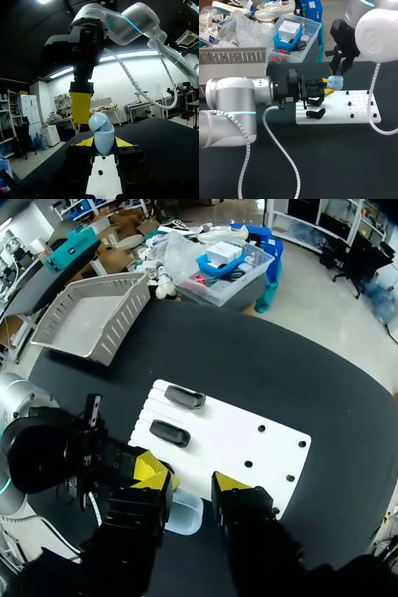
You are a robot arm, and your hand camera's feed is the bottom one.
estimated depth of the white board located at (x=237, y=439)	27 centimetres.
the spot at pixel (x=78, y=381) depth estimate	34 centimetres.
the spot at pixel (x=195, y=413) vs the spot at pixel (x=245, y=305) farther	The spot at pixel (x=245, y=305).
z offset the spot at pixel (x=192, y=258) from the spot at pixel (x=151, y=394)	32 centimetres.
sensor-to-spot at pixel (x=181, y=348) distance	33 centimetres.
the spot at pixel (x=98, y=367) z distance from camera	35 centimetres.
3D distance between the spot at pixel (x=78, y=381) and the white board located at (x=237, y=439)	37 centimetres.
